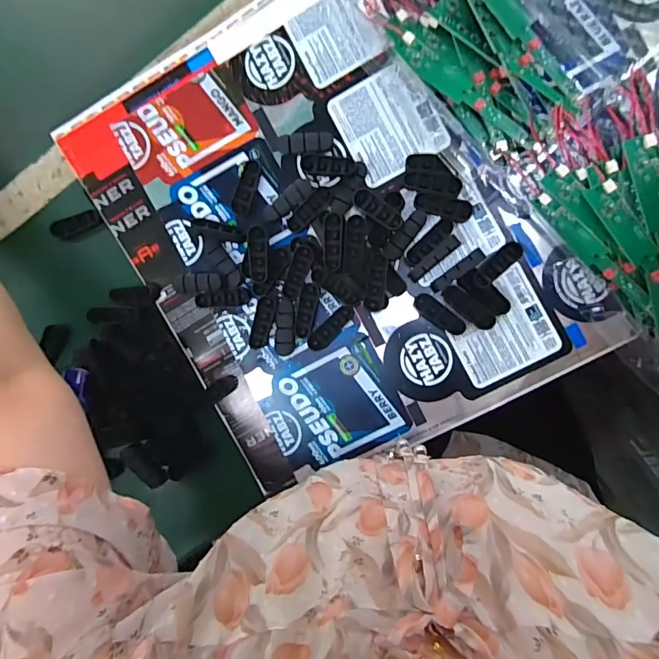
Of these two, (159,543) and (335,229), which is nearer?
(159,543)

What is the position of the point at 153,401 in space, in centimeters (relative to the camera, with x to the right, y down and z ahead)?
(-16.0, 6.5, 40.1)

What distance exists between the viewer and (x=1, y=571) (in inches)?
8.97

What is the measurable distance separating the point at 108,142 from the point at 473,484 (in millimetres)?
409

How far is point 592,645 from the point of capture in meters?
0.196

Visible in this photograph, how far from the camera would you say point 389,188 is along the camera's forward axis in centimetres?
37.4

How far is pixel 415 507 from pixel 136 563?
0.182m

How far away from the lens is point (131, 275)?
0.406 m

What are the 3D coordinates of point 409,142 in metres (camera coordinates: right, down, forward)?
(0.068, -0.160, 0.374)

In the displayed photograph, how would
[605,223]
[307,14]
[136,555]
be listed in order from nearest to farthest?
[136,555] → [605,223] → [307,14]

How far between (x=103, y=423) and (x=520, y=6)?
49.7 centimetres

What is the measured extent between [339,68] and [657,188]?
0.266m

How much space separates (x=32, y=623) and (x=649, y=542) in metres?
0.312

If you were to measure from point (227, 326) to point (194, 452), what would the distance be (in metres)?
0.125

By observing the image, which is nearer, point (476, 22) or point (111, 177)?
point (476, 22)

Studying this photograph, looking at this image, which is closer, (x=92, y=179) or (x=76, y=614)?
(x=76, y=614)

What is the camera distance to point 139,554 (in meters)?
0.286

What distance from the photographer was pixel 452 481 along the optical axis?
0.291 m

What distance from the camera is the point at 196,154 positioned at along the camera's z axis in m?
0.390

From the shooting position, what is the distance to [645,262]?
0.332 m

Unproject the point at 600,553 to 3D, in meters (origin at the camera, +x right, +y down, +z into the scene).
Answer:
(0.143, 0.119, 0.232)

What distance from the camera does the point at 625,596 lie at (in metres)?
0.213

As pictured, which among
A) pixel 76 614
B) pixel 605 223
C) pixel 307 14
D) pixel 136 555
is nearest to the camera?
pixel 76 614
